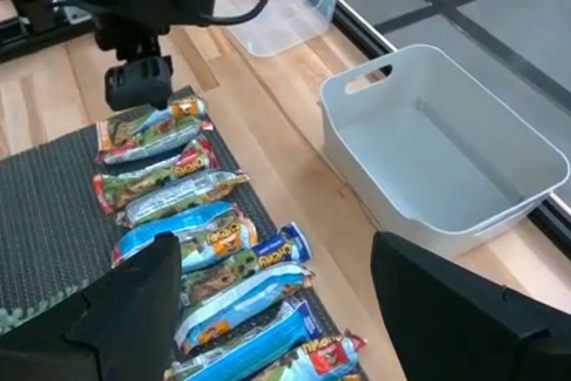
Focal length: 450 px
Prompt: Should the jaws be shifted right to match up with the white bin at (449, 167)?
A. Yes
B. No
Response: A. Yes

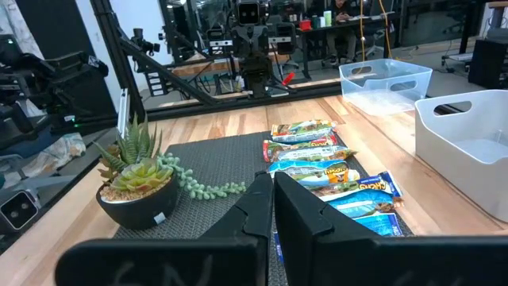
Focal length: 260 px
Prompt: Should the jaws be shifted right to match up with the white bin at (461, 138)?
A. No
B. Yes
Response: B. Yes

